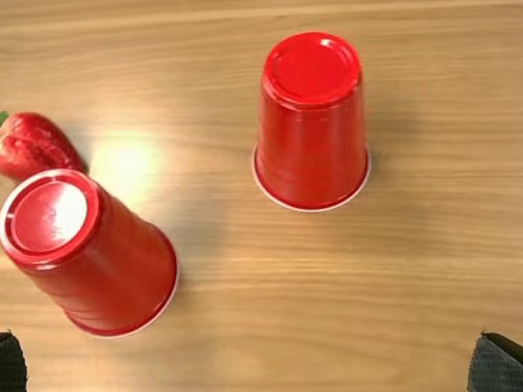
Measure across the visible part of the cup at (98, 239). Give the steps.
Physical size ≈ 7.0 cm
Edge pixels: (46, 292), (129, 209)
Apparent size = √((129 − 46)² + (292 − 209)²) = 117 px
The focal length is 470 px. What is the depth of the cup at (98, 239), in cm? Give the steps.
Depth = focal length × physical size ÷ apparent size = 470 × 7.0 ÷ 117 = 28.1 cm
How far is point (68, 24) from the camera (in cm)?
51.1
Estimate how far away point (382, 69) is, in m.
0.432
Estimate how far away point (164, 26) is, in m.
0.492
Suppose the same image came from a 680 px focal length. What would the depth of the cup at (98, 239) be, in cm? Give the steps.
Depth = focal length × physical size ÷ apparent size = 680 × 7.0 ÷ 117 = 40.7 cm
